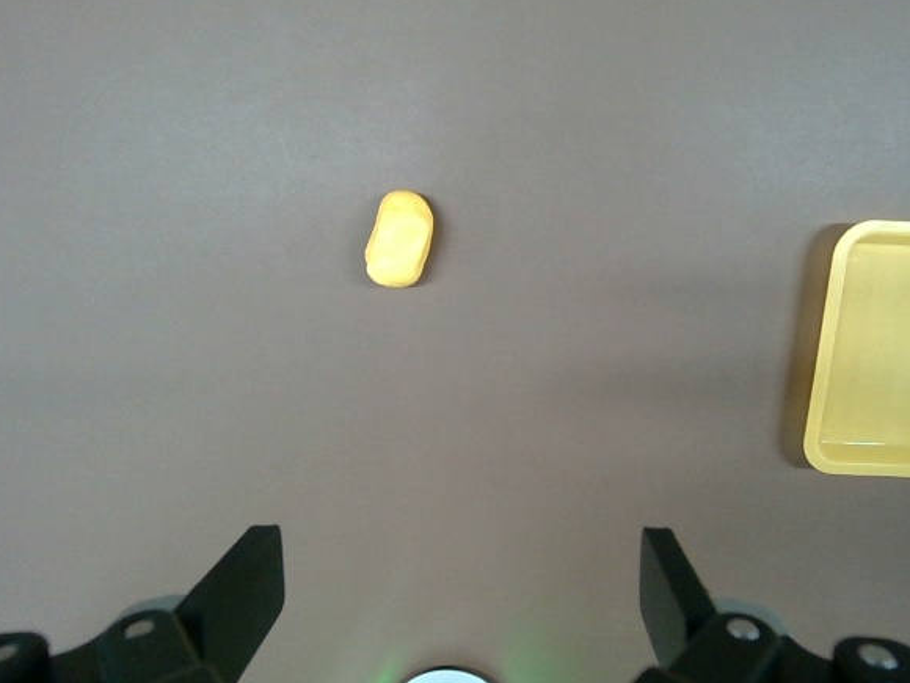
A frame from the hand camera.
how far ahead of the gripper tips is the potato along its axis approximately 0.409 m
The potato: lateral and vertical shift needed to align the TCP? left: 0.080 m, then up: 0.116 m
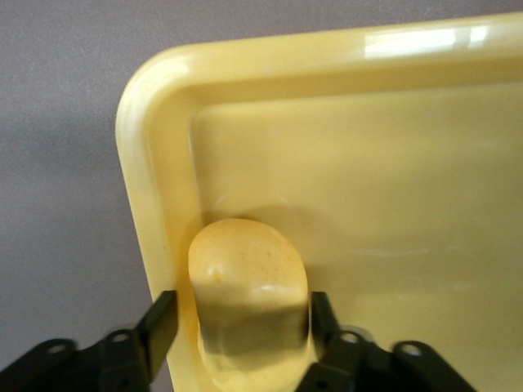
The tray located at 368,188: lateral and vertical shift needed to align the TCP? right: 0.063 m, then up: 0.068 m
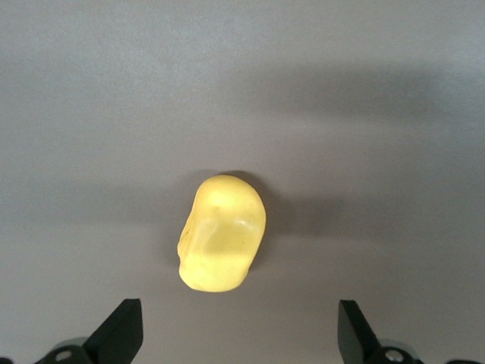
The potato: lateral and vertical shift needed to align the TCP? left: 0.015 m, then up: 0.031 m
